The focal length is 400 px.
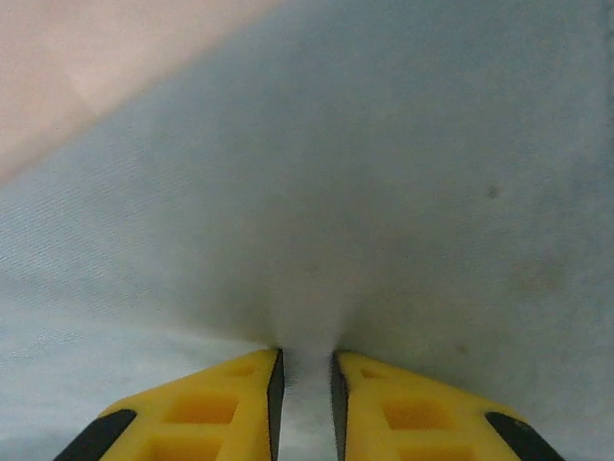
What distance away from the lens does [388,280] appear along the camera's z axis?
75 mm

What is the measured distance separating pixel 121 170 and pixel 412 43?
53mm

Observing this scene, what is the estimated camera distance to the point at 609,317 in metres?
0.07

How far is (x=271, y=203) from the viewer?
69mm

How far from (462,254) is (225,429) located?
0.157ft

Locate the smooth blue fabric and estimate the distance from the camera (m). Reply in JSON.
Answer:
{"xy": [406, 187], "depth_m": 0.063}

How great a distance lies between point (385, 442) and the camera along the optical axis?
0.183ft

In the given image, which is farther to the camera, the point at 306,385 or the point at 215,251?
the point at 306,385

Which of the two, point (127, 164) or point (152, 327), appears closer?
point (127, 164)

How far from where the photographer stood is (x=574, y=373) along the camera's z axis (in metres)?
0.08

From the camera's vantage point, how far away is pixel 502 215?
2.50 inches

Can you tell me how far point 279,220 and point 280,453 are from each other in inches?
3.38

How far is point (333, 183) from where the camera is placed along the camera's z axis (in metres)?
0.07

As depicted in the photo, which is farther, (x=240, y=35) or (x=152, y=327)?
(x=152, y=327)

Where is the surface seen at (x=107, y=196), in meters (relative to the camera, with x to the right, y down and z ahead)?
(-0.038, -0.006, 0.075)

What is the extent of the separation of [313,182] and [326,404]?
0.210 ft

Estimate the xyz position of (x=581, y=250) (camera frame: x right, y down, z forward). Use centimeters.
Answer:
(4.5, 0.3, 6.5)

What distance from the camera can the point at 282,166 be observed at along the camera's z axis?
0.07 m
